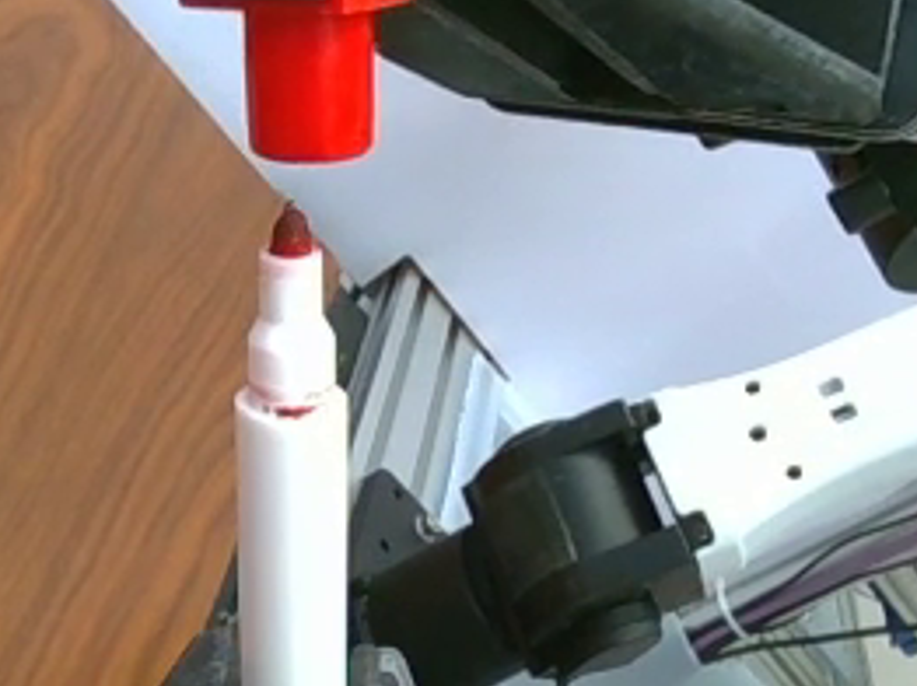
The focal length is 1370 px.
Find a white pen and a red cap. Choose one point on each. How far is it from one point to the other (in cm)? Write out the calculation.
White pen: at (295, 400), depth ≈ 10.6 cm
Red cap: at (309, 57), depth ≈ 9.3 cm
Offset across the image ≈ 2.3 cm
Depth offset = 10.6 - 9.3 = 1.3 cm
Distance = sqrt(offset across the image^2 + depth offset^2) = sqrt(2.3^2 + 1.3^2) = 2.6 cm
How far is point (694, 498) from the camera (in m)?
0.479
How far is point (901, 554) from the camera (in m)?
0.782
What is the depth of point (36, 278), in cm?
52.1
